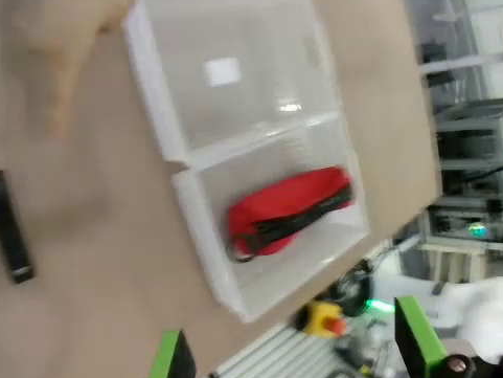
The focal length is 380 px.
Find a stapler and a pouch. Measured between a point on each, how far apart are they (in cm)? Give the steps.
Stapler: pixel (4, 225), depth: about 31.1 cm
Pouch: pixel (290, 210), depth: about 53.8 cm
Difference across the image: about 29.1 cm
Depth difference = 53.8 - 31.1 = 22.7 cm
Distance = sqrt(difference across the image^2 + depth difference^2) = sqrt(29.1^2 + 22.7^2) = 36.9 cm
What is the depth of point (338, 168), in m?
0.598
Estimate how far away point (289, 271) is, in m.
0.580
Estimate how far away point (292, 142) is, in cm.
62.9
